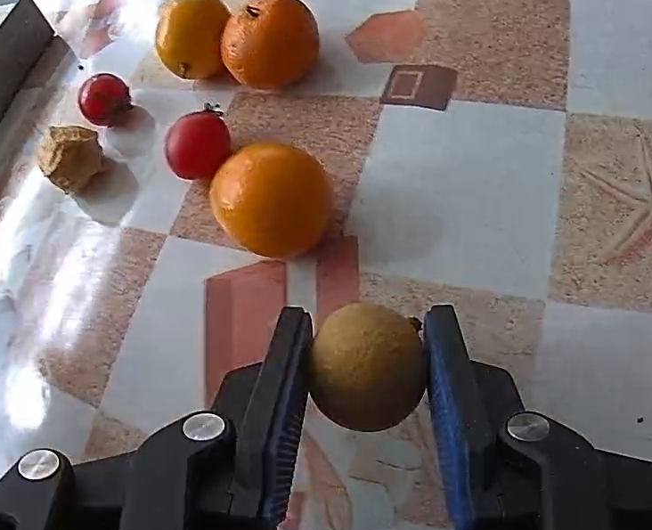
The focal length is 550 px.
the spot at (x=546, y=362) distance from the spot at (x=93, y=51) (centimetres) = 25.8
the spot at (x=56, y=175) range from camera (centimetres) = 19.6
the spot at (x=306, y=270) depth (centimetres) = 16.7
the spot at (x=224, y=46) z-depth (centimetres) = 18.9
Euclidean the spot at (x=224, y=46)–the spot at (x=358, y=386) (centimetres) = 14.1
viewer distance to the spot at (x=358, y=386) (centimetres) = 10.2
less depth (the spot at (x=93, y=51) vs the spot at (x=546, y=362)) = spot at (x=546, y=362)
